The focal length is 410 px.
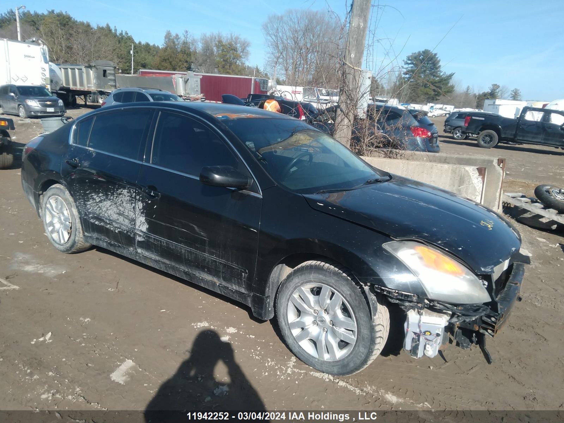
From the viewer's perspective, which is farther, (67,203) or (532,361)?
(67,203)

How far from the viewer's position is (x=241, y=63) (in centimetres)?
6090

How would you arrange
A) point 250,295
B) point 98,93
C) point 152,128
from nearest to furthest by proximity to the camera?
point 250,295 → point 152,128 → point 98,93

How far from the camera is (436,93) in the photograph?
6.81 m

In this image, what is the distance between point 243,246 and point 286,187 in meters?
0.55

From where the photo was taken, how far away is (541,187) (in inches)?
251

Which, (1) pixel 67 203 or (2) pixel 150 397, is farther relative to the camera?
(1) pixel 67 203

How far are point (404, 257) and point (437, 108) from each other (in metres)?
36.1

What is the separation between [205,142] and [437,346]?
7.59 ft

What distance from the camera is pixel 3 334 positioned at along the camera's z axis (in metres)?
3.13

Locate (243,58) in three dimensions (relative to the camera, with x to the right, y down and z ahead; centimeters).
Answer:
(-580, -2287, 6108)

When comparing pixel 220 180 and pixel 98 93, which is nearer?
pixel 220 180

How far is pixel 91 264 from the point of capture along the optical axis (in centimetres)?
442

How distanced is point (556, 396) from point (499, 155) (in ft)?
53.2

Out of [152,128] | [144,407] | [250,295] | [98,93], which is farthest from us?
[98,93]

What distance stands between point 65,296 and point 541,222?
6901 mm

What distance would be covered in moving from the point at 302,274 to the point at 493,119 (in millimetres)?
19922

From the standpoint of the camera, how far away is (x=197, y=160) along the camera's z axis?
3.41m

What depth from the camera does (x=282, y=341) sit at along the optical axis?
3.28 metres

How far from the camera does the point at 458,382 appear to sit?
9.51ft

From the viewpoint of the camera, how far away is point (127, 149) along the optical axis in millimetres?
3856

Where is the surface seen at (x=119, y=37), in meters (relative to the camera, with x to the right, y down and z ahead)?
(-26.33, -28.14, 66.19)

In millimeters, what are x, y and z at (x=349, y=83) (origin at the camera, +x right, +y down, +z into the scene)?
(1079, -2057, 6569)
